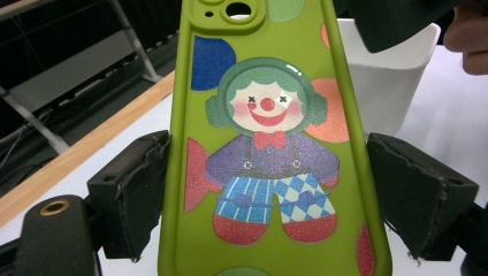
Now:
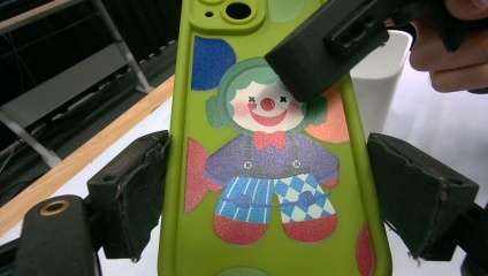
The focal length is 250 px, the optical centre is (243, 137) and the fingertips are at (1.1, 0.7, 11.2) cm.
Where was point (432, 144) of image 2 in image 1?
[452, 138]
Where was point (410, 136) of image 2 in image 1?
[430, 130]
